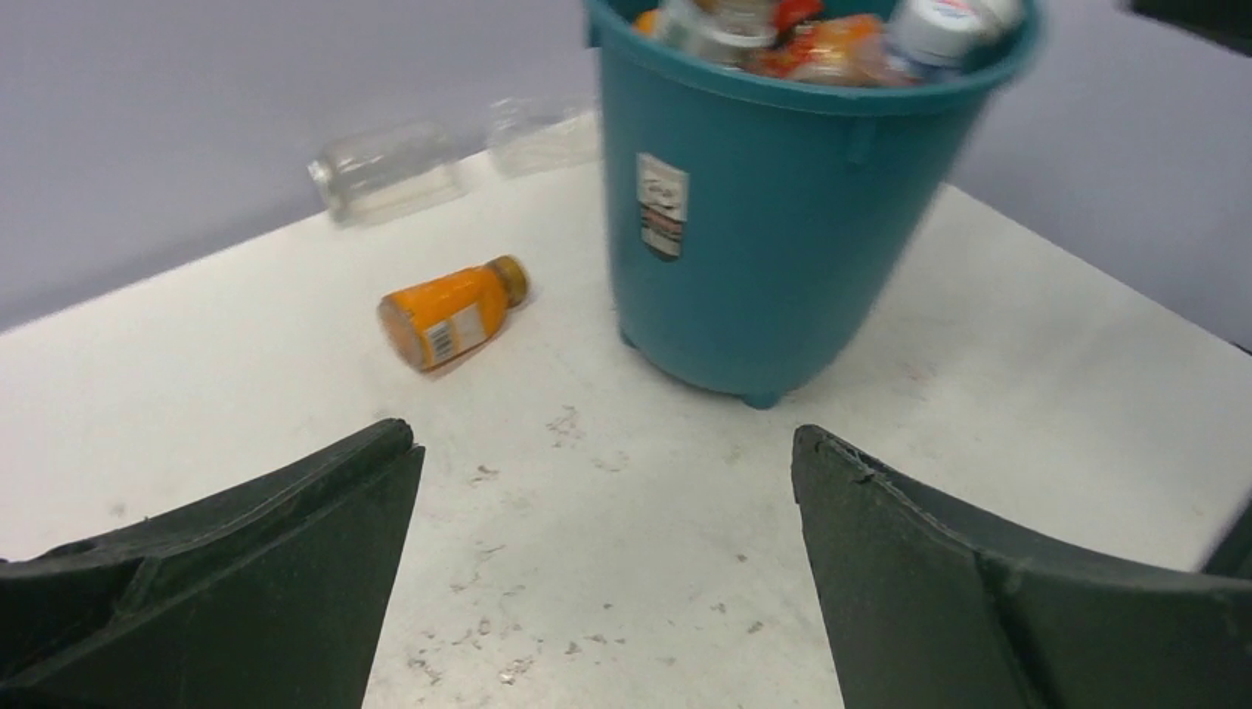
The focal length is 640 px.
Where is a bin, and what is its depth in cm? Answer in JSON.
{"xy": [775, 176], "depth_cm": 30.6}
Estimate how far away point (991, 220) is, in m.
0.652
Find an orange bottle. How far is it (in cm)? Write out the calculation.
Location: (440, 316)
Edge pixels: (389, 338), (527, 292)
Apparent size = sqrt((527 - 389)^2 + (338 - 292)^2) = 145 px
True size ≈ 11.8 cm
Depth = focal length * true size / apparent size = 640 * 11.8 / 145 = 52.1 cm
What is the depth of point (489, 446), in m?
0.470
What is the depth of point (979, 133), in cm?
69.6
